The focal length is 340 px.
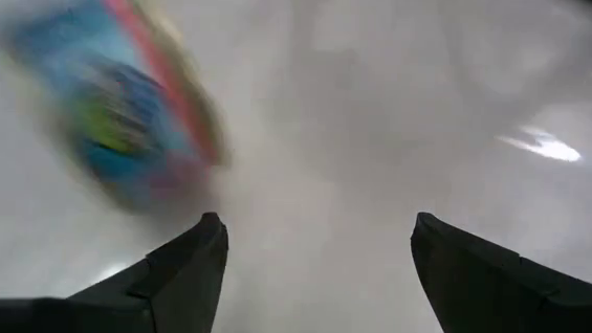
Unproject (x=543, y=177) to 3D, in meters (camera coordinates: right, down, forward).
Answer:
(0.164, 0.007, 0.227)

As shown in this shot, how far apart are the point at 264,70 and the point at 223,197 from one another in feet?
0.286

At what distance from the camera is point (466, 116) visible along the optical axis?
9.22 inches

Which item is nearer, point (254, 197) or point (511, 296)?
point (511, 296)

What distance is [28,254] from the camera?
132 millimetres

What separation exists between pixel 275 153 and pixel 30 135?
0.119 meters

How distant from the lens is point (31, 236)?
13.7 cm

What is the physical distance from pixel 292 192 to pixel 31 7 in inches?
7.18

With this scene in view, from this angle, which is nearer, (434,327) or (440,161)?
(434,327)

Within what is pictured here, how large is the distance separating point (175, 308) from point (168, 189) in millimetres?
105

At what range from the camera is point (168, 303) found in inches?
2.48

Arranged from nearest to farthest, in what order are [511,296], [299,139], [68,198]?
[511,296] < [68,198] < [299,139]

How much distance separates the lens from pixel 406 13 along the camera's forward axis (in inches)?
10.58

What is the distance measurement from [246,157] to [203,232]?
0.309 ft

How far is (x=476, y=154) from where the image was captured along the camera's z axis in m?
0.221

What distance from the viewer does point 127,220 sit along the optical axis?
0.151 meters

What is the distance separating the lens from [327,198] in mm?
182

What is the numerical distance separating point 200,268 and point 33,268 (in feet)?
0.324

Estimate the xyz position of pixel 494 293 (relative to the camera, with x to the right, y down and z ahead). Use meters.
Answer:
(0.040, 0.026, 0.069)

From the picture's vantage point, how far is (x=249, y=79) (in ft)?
0.669

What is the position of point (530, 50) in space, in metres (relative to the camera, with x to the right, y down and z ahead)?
(0.194, -0.096, 0.285)

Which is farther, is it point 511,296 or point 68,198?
point 68,198

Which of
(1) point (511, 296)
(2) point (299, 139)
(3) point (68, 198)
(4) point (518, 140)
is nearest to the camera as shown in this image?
(1) point (511, 296)
